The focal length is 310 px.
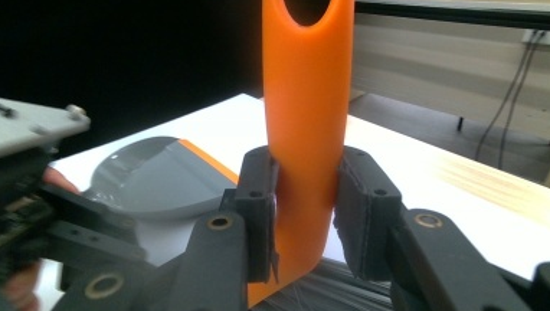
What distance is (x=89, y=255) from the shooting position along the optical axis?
0.519 feet

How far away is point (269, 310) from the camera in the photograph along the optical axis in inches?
9.61

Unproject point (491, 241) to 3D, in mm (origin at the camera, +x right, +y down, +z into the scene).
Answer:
(199, 79, 285)

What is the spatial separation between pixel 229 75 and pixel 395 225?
77.9cm

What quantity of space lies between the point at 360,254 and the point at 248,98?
54.6 cm

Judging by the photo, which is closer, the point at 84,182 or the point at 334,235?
the point at 334,235

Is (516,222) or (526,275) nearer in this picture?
(526,275)

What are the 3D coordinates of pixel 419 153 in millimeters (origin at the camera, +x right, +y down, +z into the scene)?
(204, -3, 440)

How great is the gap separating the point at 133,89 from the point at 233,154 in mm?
351

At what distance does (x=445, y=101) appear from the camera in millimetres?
1340

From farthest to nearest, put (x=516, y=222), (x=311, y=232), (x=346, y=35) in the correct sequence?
(x=516, y=222) → (x=311, y=232) → (x=346, y=35)

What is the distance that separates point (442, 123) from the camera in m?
1.748

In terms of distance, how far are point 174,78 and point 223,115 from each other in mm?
234

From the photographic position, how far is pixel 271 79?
0.278 feet

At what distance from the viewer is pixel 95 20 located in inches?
22.37

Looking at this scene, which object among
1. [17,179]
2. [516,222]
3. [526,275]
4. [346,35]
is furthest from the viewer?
[516,222]

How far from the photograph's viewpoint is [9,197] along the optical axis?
147 mm

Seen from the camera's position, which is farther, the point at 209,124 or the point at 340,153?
the point at 209,124

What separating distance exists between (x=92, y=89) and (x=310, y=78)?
64.6 cm

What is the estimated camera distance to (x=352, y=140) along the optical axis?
476mm

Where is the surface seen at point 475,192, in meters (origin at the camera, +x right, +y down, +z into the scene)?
(0.236, 0.043, 0.364)

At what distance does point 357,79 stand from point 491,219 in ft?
4.704

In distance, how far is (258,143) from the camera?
46.4cm
